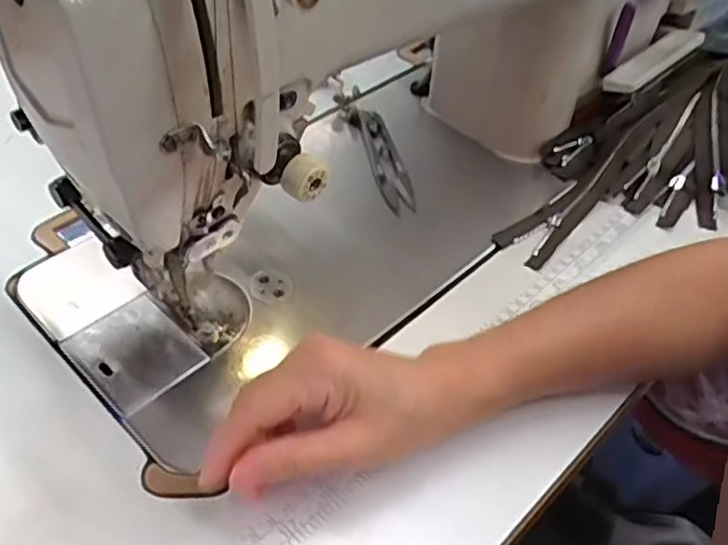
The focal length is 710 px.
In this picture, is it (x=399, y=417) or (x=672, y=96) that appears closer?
(x=399, y=417)

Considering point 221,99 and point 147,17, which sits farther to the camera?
point 221,99

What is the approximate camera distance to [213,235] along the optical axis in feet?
1.150

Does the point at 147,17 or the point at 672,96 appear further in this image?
the point at 672,96

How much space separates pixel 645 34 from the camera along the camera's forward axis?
566mm

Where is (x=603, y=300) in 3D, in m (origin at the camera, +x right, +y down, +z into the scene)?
(0.129, 0.015, 0.383)

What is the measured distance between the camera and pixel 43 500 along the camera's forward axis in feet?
1.087

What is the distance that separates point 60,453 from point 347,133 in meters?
0.305

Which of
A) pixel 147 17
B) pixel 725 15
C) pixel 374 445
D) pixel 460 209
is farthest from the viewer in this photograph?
pixel 725 15

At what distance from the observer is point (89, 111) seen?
0.824 feet

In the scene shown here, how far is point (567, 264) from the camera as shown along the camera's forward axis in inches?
18.39

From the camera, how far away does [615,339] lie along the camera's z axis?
379 mm

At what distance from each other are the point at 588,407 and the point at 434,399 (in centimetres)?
11.0

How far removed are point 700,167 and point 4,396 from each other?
48.9 cm

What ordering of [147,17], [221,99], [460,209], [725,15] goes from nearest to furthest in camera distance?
1. [147,17]
2. [221,99]
3. [460,209]
4. [725,15]

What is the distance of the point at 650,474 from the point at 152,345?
87.0cm

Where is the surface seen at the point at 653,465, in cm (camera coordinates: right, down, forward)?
(42.2, 28.1, 103.4)

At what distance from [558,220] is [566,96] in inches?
4.31

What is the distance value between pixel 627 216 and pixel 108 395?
1.193ft

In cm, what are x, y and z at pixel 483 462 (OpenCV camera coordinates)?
(6.1, 9.8, 36.5)

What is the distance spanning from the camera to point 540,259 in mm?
468

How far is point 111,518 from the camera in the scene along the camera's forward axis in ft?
1.083

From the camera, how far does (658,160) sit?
524 mm
